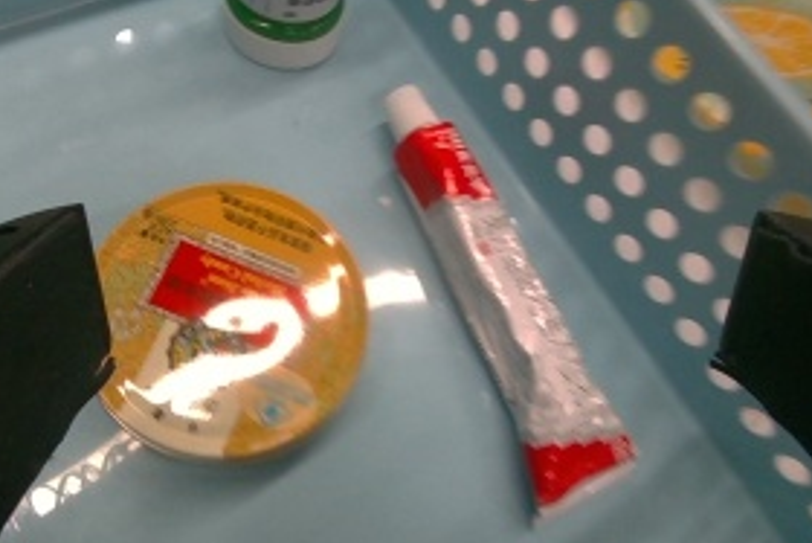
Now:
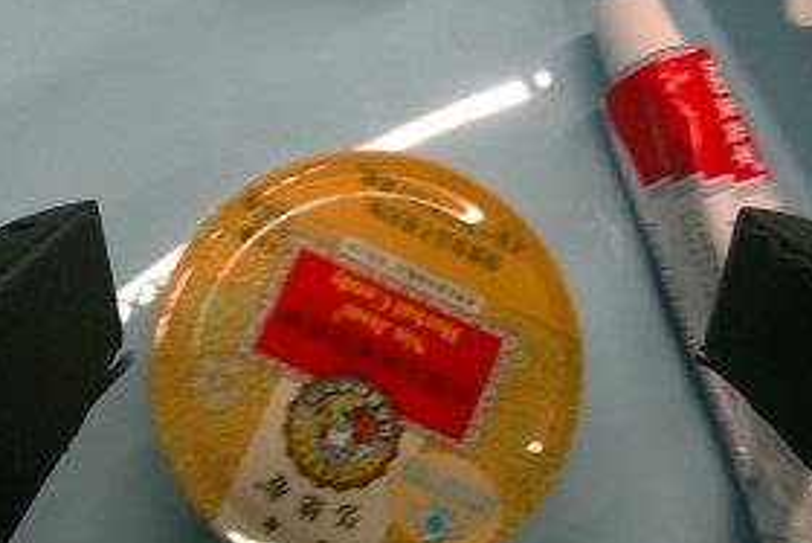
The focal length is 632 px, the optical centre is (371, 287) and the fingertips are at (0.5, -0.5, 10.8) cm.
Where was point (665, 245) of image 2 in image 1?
[439, 244]
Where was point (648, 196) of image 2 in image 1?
[427, 215]
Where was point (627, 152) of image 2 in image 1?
[410, 188]
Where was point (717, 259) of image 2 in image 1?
[467, 250]
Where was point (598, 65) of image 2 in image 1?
[390, 137]
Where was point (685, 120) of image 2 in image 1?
[438, 164]
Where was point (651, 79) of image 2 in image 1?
[416, 142]
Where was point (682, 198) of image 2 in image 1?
[442, 212]
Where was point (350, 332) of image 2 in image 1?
[213, 291]
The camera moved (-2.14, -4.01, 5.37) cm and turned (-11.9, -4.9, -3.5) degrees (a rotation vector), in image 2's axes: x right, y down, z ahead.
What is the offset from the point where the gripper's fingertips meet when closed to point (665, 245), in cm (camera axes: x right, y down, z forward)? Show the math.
In image 1: (439, 244)
Lens distortion: small
With the camera's turn undone = (439, 244) rotated by (11.9, 4.9, 3.5) degrees = (505, 113)
Parallax in x = 505 - 665 = -160 px
Pixels from centre = 505 - 371 = 134 px
Depth = (focal length * move right - pixels from centre * move ahead) / parallax = (632 * (-2.14) - 134 * 5.37) / (-160) = (-1352.48 - 719.58) / (-160) = -2072.06 / (-160) = 13.0 cm
Right of the camera = (x - centre x) * depth / focal length = (665 - 371) * 13.0 / 632 = 6.0 cm
Down from the camera = (y - centre y) * depth / focal length = (245 - 287) * 13.0 / 632 = -0.9 cm
Offset = (right, down, depth) - fingertips = (6.0, -0.9, 13.0) - (0.5, -0.5, 10.8) = (5.5, -0.4, 2.2) cm
If I closed now, would that point be between the fingertips? no
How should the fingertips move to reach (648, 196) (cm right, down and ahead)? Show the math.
In image 1: (427, 215)
Lens distortion: small
With the camera's turn undone = (427, 215) rotated by (11.9, 4.9, 3.5) degrees = (495, 81)
Parallax in x = 495 - 648 = -153 px
Pixels from centre = 495 - 371 = 124 px
Depth = (focal length * move right - pixels from centre * move ahead) / parallax = (632 * (-2.14) - 124 * 5.37) / (-153) = (-1352.48 - 665.88) / (-153) = -2018.36 / (-153) = 13.2 cm
Right of the camera = (x - centre x) * depth / focal length = (648 - 371) * 13.2 / 632 = 5.8 cm
Down from the camera = (y - centre y) * depth / focal length = (196 - 287) * 13.2 / 632 = -1.9 cm
Offset = (right, down, depth) - fingertips = (5.8, -1.9, 13.2) - (0.5, -0.5, 10.8) = (5.3, -1.4, 2.4) cm
If I closed now, would that point be between the fingertips? no
